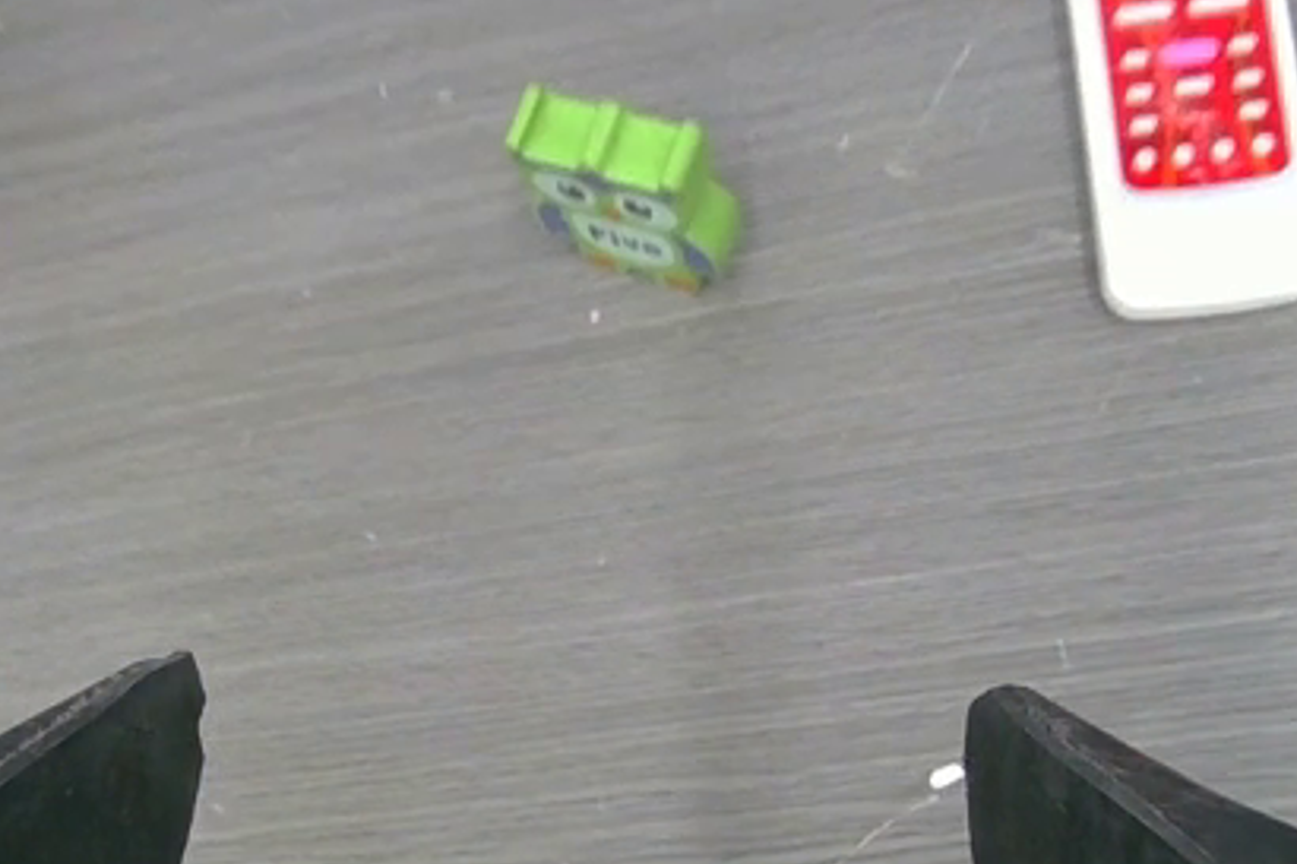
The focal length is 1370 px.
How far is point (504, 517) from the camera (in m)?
0.394
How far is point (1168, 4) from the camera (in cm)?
36.3
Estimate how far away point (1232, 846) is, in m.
0.097
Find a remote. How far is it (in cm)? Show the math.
Position in the image: (1203, 185)
Opposite edges: (1081, 95), (1294, 64)
Span in the image = √((1294 − 1081)² + (95 − 64)²) = 215 px
Physical span ≈ 5.3 cm
Distance = focal length × physical span ÷ span in the image = 1370 × 5.3 ÷ 215 = 33.8 cm
